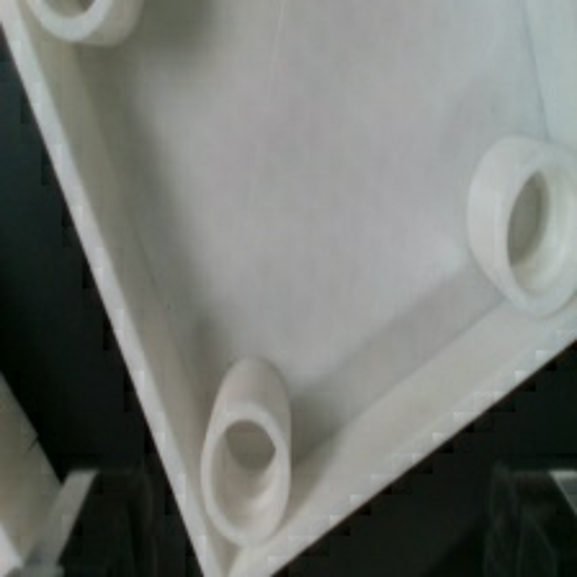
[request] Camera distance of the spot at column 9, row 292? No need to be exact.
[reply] 17cm
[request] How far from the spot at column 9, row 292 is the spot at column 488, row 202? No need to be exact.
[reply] 19cm
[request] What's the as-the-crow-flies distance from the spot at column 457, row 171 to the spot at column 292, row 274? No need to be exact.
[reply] 7cm
